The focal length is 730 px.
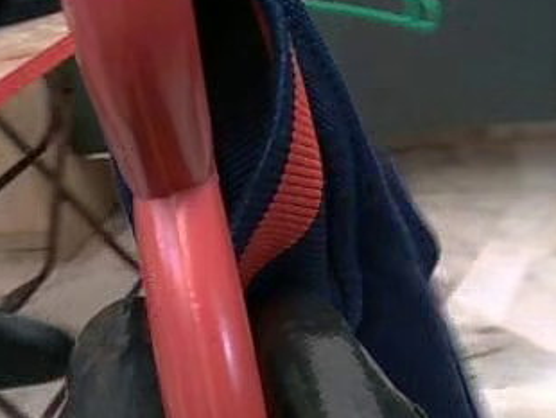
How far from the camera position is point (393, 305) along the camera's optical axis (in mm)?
119

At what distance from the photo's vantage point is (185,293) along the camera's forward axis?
0.196 feet

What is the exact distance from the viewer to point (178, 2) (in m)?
0.059

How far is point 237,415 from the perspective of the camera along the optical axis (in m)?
0.059

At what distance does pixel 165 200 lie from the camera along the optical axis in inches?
2.42

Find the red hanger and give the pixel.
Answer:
[167, 217]

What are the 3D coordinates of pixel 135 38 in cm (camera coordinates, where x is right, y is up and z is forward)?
(-1.1, 1.3, 5.7)

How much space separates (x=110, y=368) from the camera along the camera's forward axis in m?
0.070

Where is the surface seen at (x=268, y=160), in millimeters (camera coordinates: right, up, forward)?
(-1, 5, 78)

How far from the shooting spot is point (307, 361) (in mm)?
71

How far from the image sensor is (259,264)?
8.2cm
